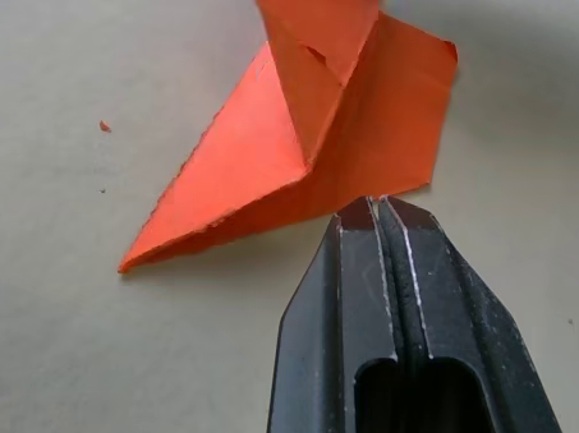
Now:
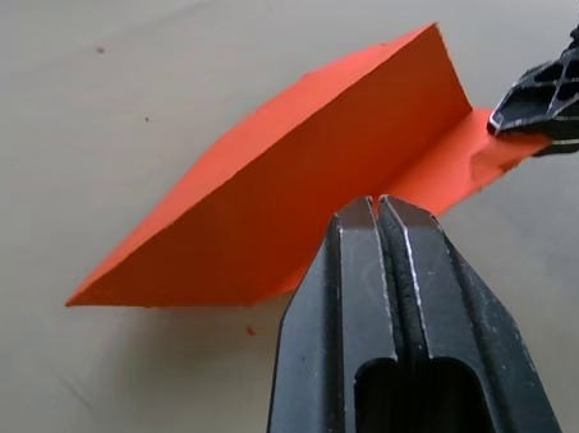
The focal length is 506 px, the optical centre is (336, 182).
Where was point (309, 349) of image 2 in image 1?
on the gripper
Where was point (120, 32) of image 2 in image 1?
out of view
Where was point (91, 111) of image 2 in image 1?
out of view
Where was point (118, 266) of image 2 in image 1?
moved
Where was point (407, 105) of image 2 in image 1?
moved
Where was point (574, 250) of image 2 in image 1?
[496, 62]
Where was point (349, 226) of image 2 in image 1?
on the gripper
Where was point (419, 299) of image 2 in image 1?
on the gripper
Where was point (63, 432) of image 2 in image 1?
out of view
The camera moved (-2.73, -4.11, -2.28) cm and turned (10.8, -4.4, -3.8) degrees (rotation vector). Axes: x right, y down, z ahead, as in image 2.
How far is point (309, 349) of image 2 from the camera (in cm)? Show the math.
Match in image 1: it moves with the camera, so can't triangulate
Estimated depth ≈ 6.0 cm
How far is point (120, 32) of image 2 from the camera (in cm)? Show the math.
Match in image 1: out of view, so can't triangulate
Estimated depth ≈ 25.8 cm
